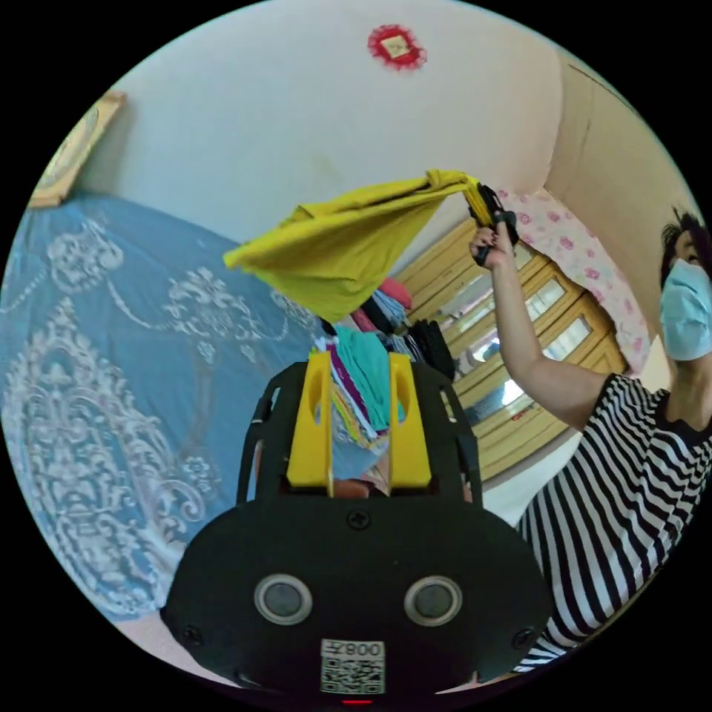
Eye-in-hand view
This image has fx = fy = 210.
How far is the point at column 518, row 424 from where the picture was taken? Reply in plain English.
Along the camera's viewing axis, the point at column 518, row 424 is 1.81 meters out.

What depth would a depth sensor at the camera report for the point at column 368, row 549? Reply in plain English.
The z-distance from the camera to the point at column 368, row 549 is 0.04 meters.

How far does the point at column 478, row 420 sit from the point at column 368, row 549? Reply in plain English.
As the crow flies, the point at column 368, row 549 to the point at column 478, row 420 is 2.39 meters.

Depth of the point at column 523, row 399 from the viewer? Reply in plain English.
The depth of the point at column 523, row 399 is 1.79 meters.

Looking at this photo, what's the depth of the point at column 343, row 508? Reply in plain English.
From where the picture was taken, the point at column 343, row 508 is about 0.05 meters away.

